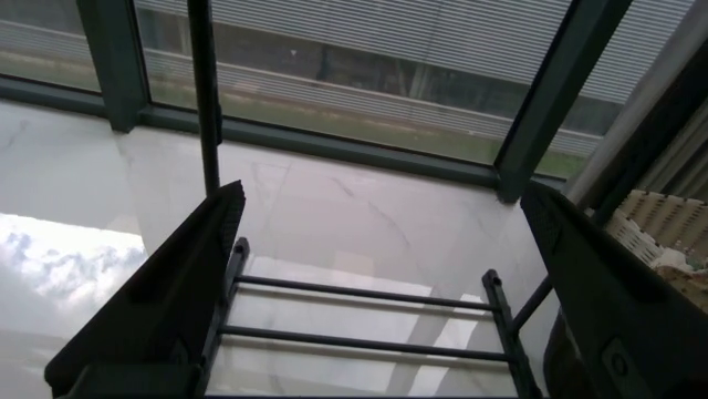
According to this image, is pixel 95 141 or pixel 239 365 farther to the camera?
pixel 95 141

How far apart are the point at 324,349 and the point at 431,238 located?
53.3 centimetres

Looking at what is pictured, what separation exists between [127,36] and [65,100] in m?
0.39

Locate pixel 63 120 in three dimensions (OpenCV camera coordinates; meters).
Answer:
(-1.053, -0.305, 1.343)

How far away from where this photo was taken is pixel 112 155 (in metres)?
1.24

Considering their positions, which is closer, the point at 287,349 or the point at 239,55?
the point at 287,349

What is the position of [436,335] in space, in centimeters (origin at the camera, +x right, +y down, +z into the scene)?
(22.5, 33.8, 92.4)

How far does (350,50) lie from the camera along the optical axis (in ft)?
4.24

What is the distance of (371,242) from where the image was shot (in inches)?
44.89

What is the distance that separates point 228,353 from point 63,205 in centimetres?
67.9

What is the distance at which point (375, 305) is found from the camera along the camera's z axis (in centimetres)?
96.2

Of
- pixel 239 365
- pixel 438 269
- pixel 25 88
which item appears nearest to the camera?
pixel 239 365

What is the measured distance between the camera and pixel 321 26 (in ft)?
4.10

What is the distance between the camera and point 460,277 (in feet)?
3.58

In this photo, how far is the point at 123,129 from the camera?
1339 mm

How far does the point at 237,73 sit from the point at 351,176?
57.6 centimetres

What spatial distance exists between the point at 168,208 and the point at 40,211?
12.79 inches

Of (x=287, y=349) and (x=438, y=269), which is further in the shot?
(x=438, y=269)

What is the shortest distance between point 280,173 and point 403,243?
0.51 metres

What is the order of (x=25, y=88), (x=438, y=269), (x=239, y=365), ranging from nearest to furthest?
(x=239, y=365), (x=438, y=269), (x=25, y=88)

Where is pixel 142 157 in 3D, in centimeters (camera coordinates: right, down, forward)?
(-71.4, -15.4, 125.8)

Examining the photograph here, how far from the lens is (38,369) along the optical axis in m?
0.71

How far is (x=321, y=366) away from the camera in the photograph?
0.81 meters
